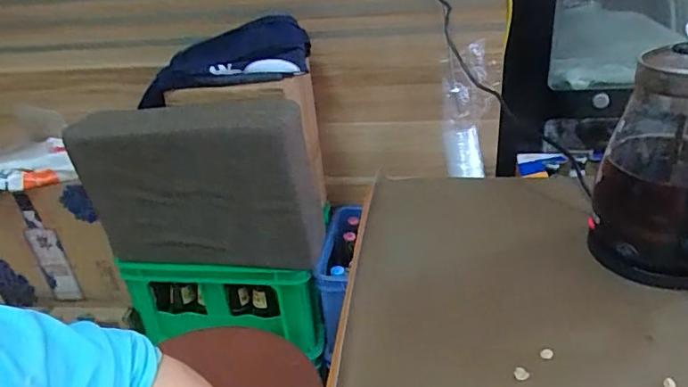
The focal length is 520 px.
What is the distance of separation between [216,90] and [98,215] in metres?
0.357

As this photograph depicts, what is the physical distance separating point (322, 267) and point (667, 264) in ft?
2.071

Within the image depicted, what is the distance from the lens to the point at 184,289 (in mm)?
1099

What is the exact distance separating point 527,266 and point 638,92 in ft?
0.659

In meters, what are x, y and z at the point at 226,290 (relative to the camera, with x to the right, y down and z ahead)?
(-0.247, 0.204, 1.094)

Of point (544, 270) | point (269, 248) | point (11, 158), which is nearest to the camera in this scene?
point (544, 270)

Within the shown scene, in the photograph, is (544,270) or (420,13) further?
(420,13)

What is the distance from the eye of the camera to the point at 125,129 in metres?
0.923

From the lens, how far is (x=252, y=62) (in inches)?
35.61

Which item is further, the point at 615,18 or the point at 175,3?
the point at 615,18

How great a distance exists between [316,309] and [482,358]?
640mm

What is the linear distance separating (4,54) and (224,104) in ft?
2.040

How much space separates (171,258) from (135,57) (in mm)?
471

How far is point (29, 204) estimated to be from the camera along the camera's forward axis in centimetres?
105.3

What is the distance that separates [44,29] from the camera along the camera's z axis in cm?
116.0

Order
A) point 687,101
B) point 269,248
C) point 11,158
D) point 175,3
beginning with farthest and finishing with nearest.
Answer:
point 11,158, point 175,3, point 269,248, point 687,101

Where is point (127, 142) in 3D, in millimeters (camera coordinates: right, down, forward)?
(-378, -90, 909)

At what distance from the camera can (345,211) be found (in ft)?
4.086

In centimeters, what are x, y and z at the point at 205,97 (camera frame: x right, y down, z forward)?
(-24.7, -17.1, 92.4)

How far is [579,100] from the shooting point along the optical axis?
3.740 ft

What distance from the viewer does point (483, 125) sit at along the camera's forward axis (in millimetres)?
1083

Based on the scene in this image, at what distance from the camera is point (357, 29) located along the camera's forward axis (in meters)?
1.063
